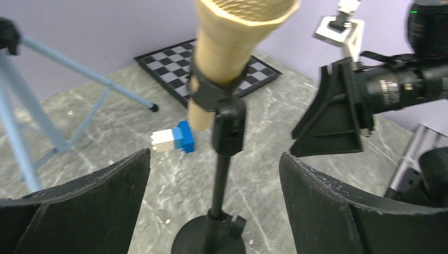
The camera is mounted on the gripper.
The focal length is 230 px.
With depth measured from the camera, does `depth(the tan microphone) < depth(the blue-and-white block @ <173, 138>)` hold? yes
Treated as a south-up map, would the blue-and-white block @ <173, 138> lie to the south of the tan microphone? no
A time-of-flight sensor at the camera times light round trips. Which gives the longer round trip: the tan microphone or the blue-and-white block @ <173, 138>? the blue-and-white block
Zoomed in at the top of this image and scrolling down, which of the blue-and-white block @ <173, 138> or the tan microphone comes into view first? the tan microphone
